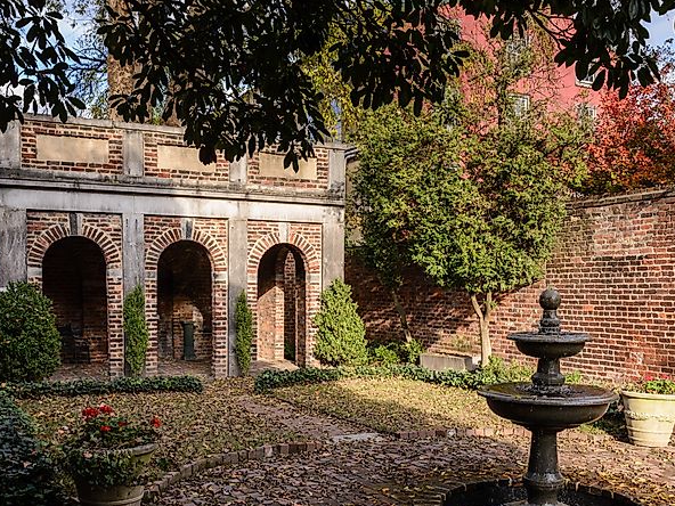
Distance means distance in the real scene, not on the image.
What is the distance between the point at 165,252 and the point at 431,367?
764cm

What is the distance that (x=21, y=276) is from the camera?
13303 mm

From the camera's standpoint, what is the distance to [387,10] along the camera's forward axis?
216 inches

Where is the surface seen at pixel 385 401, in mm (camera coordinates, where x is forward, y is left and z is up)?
(11930, -799, -2454)

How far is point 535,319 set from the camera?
14547 millimetres

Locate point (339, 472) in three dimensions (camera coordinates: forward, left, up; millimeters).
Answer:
(7713, -18, -2346)

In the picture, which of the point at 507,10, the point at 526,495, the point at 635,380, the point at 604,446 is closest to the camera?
the point at 507,10

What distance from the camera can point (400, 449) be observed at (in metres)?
8.78

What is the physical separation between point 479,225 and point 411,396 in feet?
11.6

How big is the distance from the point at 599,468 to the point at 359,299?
1173cm

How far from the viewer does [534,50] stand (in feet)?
49.6

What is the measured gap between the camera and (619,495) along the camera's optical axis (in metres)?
6.74

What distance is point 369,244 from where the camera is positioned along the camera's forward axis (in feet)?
51.9

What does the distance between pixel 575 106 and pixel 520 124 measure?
242 inches

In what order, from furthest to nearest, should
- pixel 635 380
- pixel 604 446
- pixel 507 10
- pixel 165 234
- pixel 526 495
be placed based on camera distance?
1. pixel 165 234
2. pixel 635 380
3. pixel 604 446
4. pixel 526 495
5. pixel 507 10

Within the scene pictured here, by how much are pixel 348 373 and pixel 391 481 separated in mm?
7422

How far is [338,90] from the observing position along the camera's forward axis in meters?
21.2

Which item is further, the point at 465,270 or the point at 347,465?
the point at 465,270

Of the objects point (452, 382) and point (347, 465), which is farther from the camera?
point (452, 382)

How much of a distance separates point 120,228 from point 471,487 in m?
9.43

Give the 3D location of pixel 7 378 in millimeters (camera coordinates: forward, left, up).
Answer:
(12546, 5684, -2173)

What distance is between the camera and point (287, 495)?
6.85 meters

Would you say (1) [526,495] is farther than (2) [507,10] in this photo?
Yes
